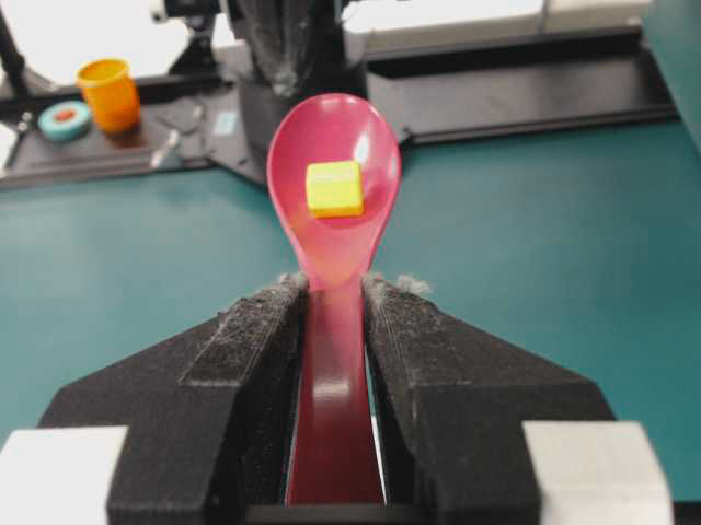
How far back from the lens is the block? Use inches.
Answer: approximately 7.3 in
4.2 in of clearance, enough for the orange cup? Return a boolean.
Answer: true
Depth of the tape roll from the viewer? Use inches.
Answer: approximately 31.4 in
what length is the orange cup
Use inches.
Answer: approximately 3.3 in
